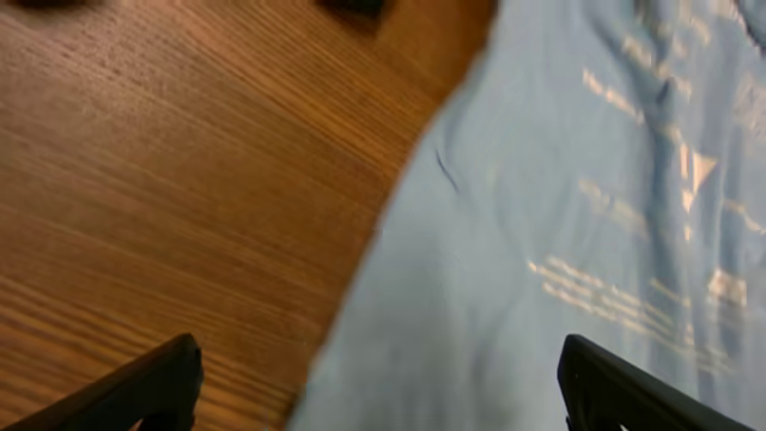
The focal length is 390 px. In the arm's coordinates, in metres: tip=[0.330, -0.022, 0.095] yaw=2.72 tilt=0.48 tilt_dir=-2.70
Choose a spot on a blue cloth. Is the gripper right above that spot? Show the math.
Blue cloth: at (572, 223)
Going straight down, the gripper lands at: (313, 261)
Error right in the picture ≈ 0.168 m
Error up in the picture ≈ 0.015 m
Picture right, in the arm's axes = (cos(yaw), sin(yaw)) = (cos(2.72), sin(2.72)) = (-0.912, 0.409)
Picture up, in the arm's axes = (-sin(yaw), cos(yaw)) = (-0.409, -0.912)
Move = error right × picture right + error up × picture up = 0.168 × (-0.912, 0.409) + 0.015 × (-0.409, -0.912) = (-0.159, 0.055) m
Goal = tip + move = (0.330, -0.022) + (-0.159, 0.055) = (0.171, 0.033) m
Distance to move = √((-0.159)² + 0.055²) = 0.168 m
Lined up (within 0.02 m)? 0.168 ≥ 0.02, so no
